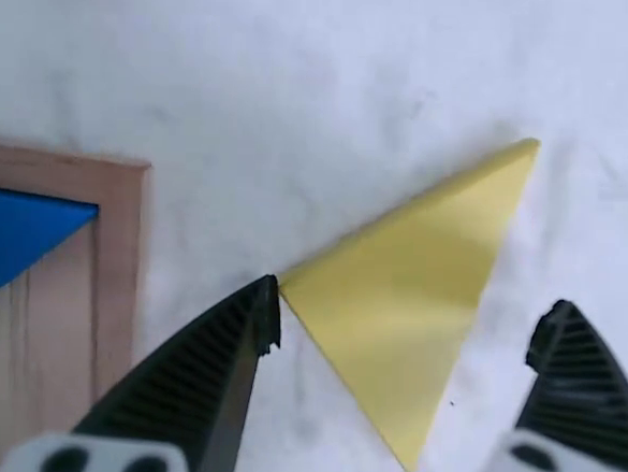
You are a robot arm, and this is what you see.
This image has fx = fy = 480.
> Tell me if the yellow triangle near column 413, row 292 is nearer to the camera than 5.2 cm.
Nope.
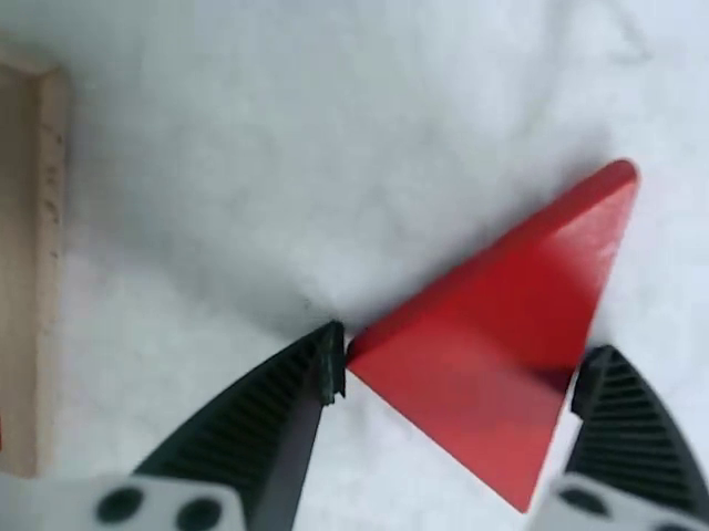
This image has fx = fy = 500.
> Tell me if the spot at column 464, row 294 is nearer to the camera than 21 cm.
Yep.
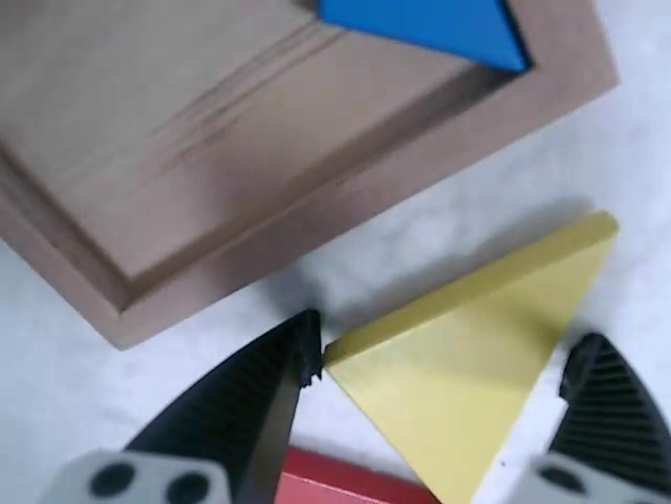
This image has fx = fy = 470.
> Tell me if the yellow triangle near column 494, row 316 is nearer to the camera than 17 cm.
Yep.
